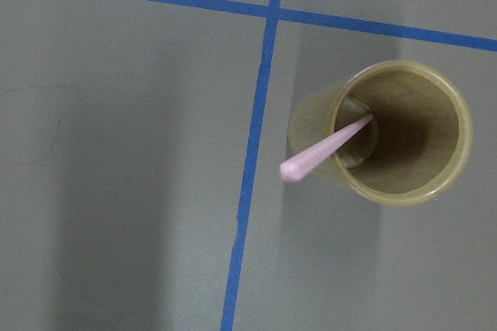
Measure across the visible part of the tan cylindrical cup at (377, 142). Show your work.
Physical size ≈ 7.8 cm
Edges: (356, 189), (414, 62)
Apparent size = √((414 - 356)² + (189 - 62)²) = 140 px
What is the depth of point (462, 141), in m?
0.232
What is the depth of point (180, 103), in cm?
36.2
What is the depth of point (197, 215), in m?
0.360
